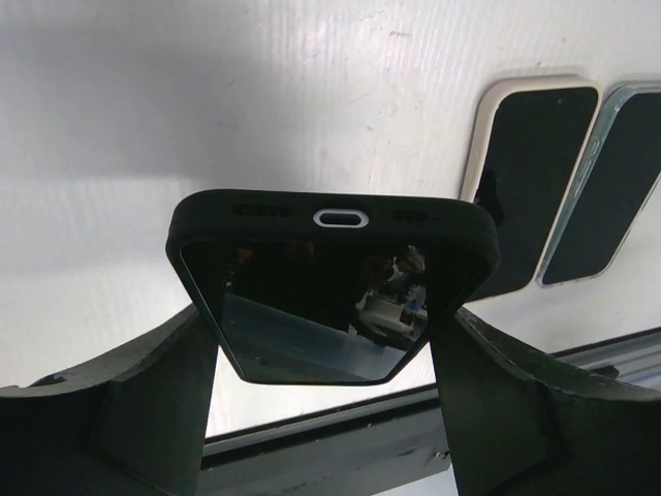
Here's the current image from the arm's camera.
How much distance separates the camera from the spot at pixel x=436, y=20? (Unit: centimeters) Return JSON. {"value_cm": 17.9}
Say the depth of the spot at pixel x=251, y=57. (Unit: centimeters) Return JSON. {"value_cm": 16.3}
Which one is more distant from the lens: the spot at pixel x=123, y=112 or the spot at pixel x=610, y=262? Return JSON. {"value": "spot at pixel x=610, y=262"}
How far is the spot at pixel x=422, y=239 from where the picture was taken? (Unit: centimeters) Return JSON. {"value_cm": 8.3}
